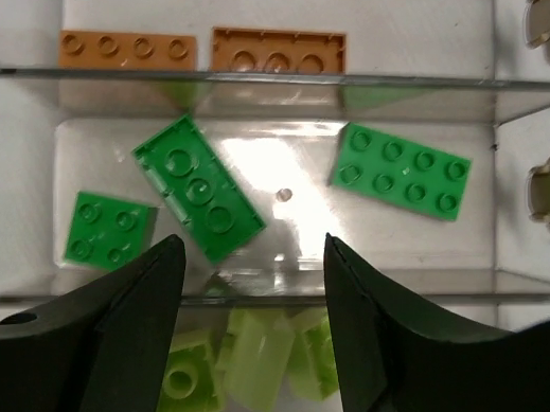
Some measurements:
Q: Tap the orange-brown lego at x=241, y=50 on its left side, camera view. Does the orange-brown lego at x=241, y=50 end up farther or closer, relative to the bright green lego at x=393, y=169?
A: closer
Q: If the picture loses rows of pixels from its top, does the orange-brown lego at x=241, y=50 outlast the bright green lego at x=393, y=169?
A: no
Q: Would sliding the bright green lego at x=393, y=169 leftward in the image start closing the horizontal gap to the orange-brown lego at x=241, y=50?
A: yes
